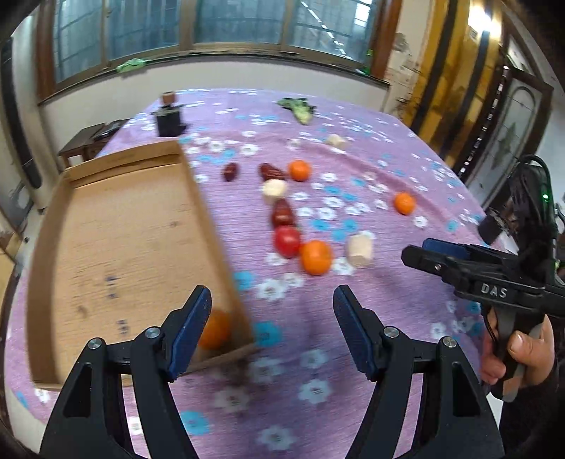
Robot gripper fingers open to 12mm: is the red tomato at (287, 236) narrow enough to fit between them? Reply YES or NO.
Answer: NO.
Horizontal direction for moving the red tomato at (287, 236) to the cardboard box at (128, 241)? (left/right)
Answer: Left.
